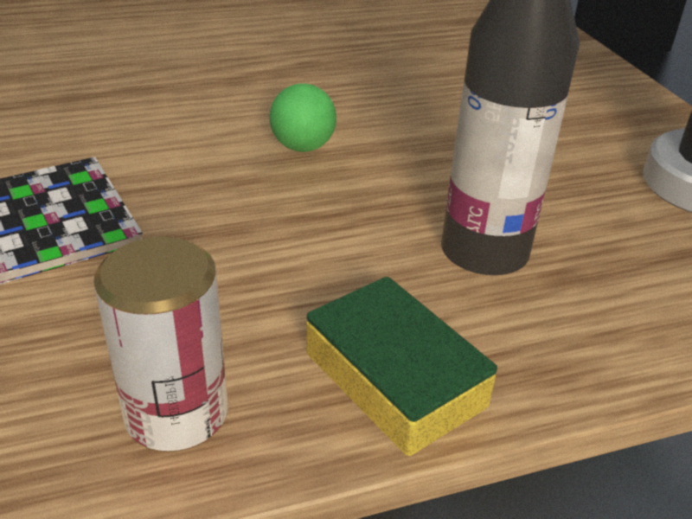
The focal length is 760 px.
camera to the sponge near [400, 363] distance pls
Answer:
The camera sees the sponge near [400, 363] at a depth of 19.0 inches.
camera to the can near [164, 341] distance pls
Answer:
The camera sees the can near [164, 341] at a depth of 16.1 inches.
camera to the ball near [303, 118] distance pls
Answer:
The camera sees the ball near [303, 118] at a depth of 28.3 inches.
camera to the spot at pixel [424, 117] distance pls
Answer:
The camera sees the spot at pixel [424, 117] at a depth of 32.9 inches.
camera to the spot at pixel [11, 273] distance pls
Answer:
The camera sees the spot at pixel [11, 273] at a depth of 23.2 inches.
